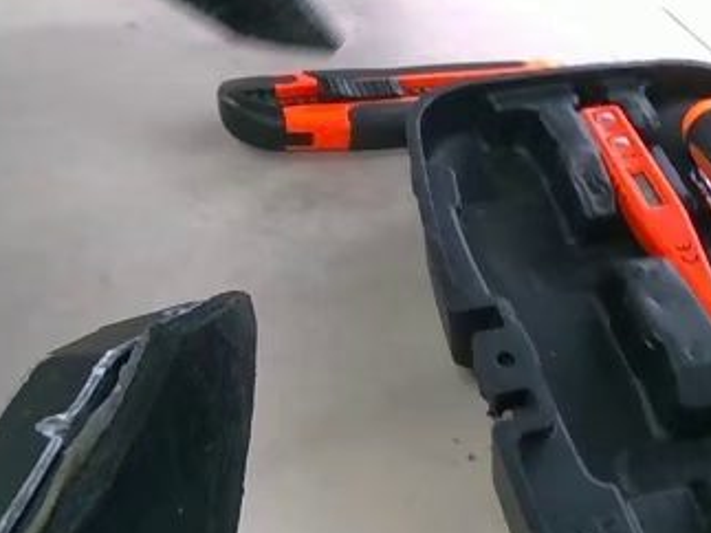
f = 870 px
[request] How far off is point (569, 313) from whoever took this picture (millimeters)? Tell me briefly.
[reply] The estimated depth of point (569, 313) from the camera is 250 mm.
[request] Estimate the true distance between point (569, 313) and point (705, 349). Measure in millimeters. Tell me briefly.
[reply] A string stretched from point (569, 313) to point (705, 349) would measure 41 mm.
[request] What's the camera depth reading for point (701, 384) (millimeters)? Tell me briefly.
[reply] The z-distance from the camera to point (701, 384) is 221 mm.
